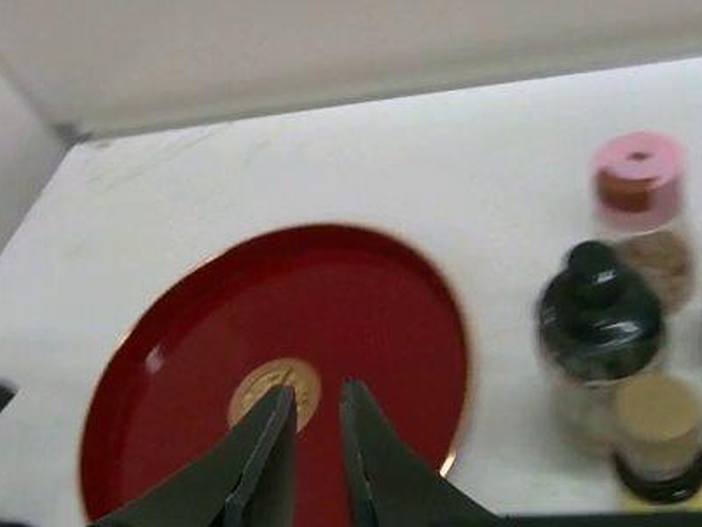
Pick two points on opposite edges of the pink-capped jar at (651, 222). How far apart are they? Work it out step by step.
True span: about 4.4 cm
Opposite edges: (601, 228), (684, 219)
Span in pixels = sqrt((684 - 601)^2 + (228 - 219)^2) = 83 px
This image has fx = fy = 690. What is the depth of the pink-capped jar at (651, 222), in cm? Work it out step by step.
Distance from the camera = focal length * true span / span in pixels = 690 * 4.4 / 83 = 36.6 cm
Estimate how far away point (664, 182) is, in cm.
35.1
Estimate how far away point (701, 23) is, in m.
0.553
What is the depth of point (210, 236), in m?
0.642
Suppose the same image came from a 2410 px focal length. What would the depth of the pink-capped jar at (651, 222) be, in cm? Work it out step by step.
Distance from the camera = focal length * true span / span in pixels = 2410 * 4.4 / 83 = 127.8 cm
